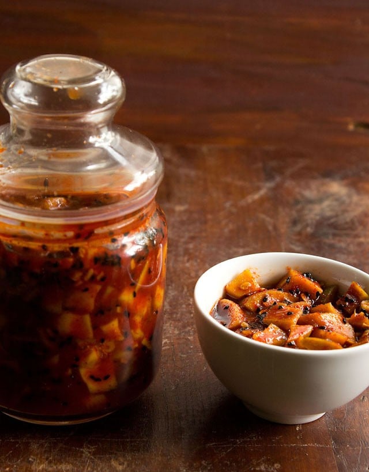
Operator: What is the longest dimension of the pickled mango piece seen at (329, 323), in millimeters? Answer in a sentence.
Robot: The actual length of the pickled mango piece seen at (329, 323) is close to 29 millimeters.
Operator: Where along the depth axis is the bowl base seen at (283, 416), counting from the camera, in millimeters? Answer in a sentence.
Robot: In camera coordinates, the bowl base seen at (283, 416) has a depth of 605 millimeters.
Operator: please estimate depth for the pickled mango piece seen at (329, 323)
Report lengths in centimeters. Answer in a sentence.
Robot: In camera coordinates, the pickled mango piece seen at (329, 323) has a depth of 59.7 centimeters.
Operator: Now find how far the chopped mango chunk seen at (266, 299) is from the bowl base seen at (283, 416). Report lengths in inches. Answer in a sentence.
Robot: A straight line from the bowl base seen at (283, 416) to the chopped mango chunk seen at (266, 299) would be 2.6 inches long.
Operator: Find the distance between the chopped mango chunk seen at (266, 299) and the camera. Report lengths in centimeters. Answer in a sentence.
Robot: The camera sees the chopped mango chunk seen at (266, 299) at a depth of 62.9 centimeters.
